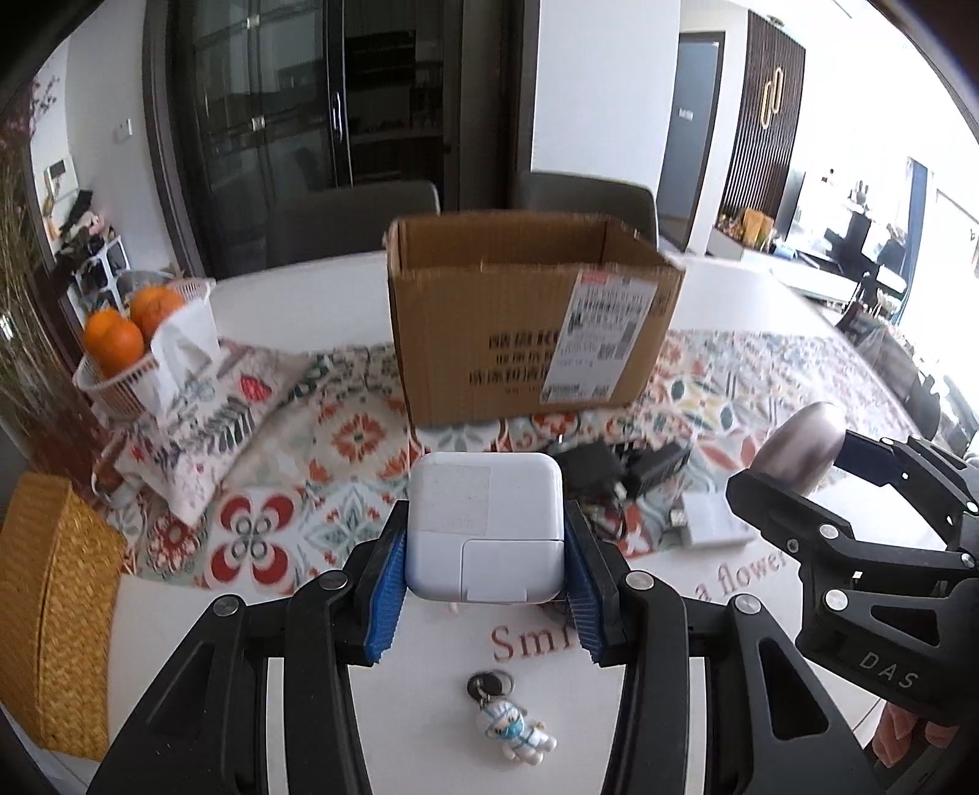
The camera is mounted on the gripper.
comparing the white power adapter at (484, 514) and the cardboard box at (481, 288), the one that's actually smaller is the white power adapter.
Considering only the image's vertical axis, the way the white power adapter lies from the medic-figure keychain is up.
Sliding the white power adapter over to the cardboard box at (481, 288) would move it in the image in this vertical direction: up.
